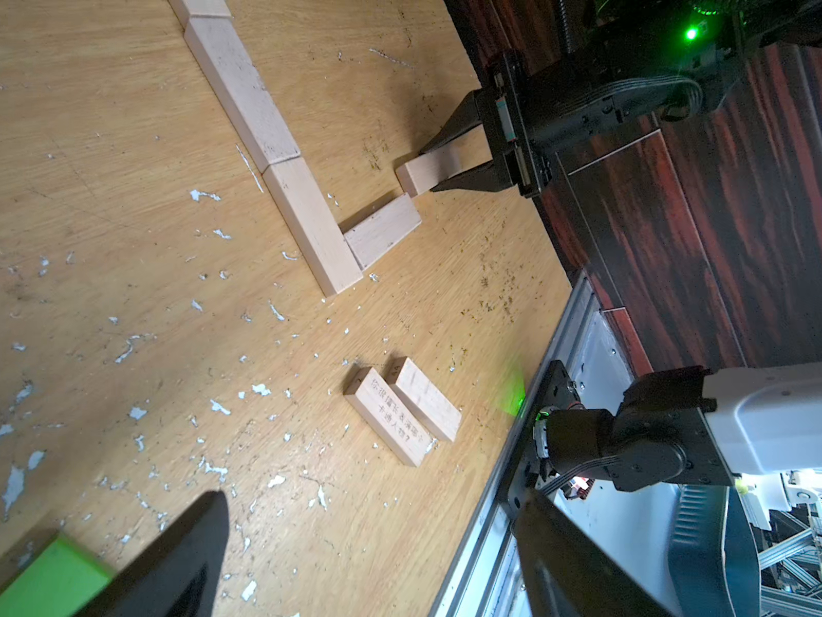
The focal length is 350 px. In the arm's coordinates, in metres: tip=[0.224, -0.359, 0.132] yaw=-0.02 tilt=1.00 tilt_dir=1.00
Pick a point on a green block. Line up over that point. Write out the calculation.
Green block: at (63, 577)
Spot straight below the gripper: (222, 474)
Gap right in the picture: about -0.058 m
Gap up in the picture: about -0.029 m
Picture right, in the arm's axes = (cos(yaw), sin(yaw)) = (cos(-0.02), sin(-0.02)) = (1.000, -0.020)
Picture up, in the arm's axes = (-sin(yaw), cos(yaw)) = (0.020, 1.000)
Move = gap right * picture right + gap up * picture up = -0.058 * (1.000, -0.020) + (-0.029) * (0.020, 1.000) = (-0.059, -0.028) m
New position = tip + move = (0.224, -0.359) + (-0.059, -0.028) = (0.165, -0.387) m
Distance to move = sqrt((-0.059)^2 + (-0.028)^2) = 0.065 m
Lined up already (within 0.02 m)? 0.065 >= 0.02, so no
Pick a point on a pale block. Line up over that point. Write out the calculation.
Pale block: at (369, 395)
Spot straight below the gripper: (222, 474)
Gap right in the picture: about 0.087 m
Gap up in the picture: about 0.043 m
Picture right, in the arm's axes = (cos(yaw), sin(yaw)) = (cos(-0.02), sin(-0.02)) = (1.000, -0.020)
Picture up, in the arm's axes = (-sin(yaw), cos(yaw)) = (0.020, 1.000)
Move = gap right * picture right + gap up * picture up = 0.087 * (1.000, -0.020) + 0.043 * (0.020, 1.000) = (0.088, 0.041) m
New position = tip + move = (0.224, -0.359) + (0.088, 0.041) = (0.312, -0.318) m
Distance to move = sqrt(0.088^2 + 0.041^2) = 0.097 m
Lined up already (within 0.02 m)? 0.097 >= 0.02, so no
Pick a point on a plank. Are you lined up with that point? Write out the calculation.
Plank: at (382, 230)
Spot straight below the gripper: (222, 474)
Gap right in the picture: about 0.099 m
Gap up in the picture: about 0.165 m
Picture right, in the arm's axes = (cos(yaw), sin(yaw)) = (cos(-0.02), sin(-0.02)) = (1.000, -0.020)
Picture up, in the arm's axes = (-sin(yaw), cos(yaw)) = (0.020, 1.000)
Move = gap right * picture right + gap up * picture up = 0.099 * (1.000, -0.020) + 0.165 * (0.020, 1.000) = (0.102, 0.163) m
New position = tip + move = (0.224, -0.359) + (0.102, 0.163) = (0.326, -0.196) m
Distance to move = sqrt(0.102^2 + 0.163^2) = 0.192 m
Lined up (within 0.02 m)? 0.192 >= 0.02, so no
